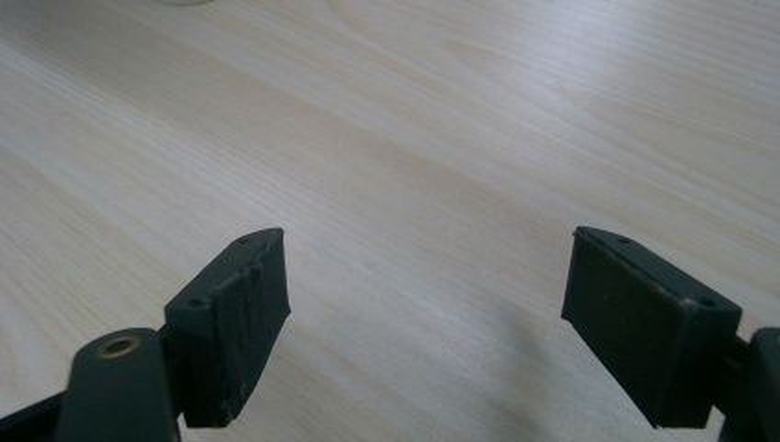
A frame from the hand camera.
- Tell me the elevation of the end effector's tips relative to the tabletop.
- 2.0 cm
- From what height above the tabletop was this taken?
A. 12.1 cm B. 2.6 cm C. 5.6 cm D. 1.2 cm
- A.
